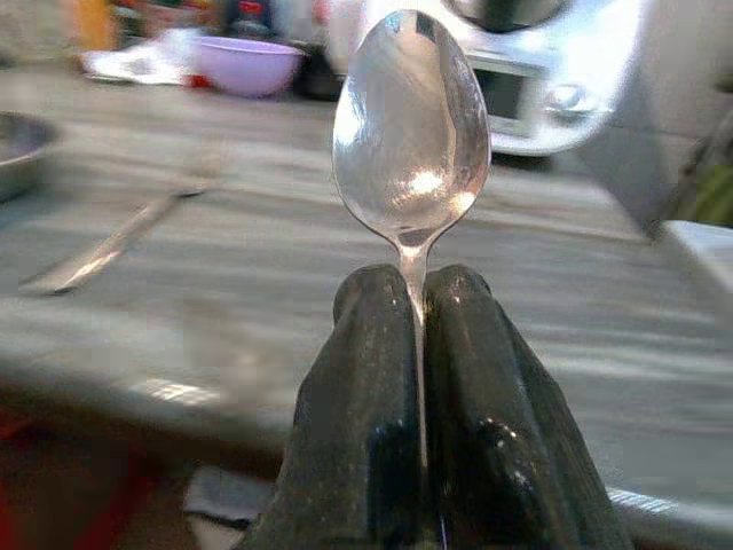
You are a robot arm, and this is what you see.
Prompt: From where this photo was taken, how far away is the silver spoon @ (414, 126)?
Response: around 121 millimeters

Prompt: How far does the camera sit from the spot at pixel (715, 288)?
Response: around 344 millimeters

Prompt: Does the spot at pixel (146, 415) appear deeper in the image than the spot at pixel (473, 151)? True or false?
Response: true

Prompt: Please estimate how far the spot at pixel (121, 253) lies from the spot at pixel (714, 281).
Response: around 405 millimeters

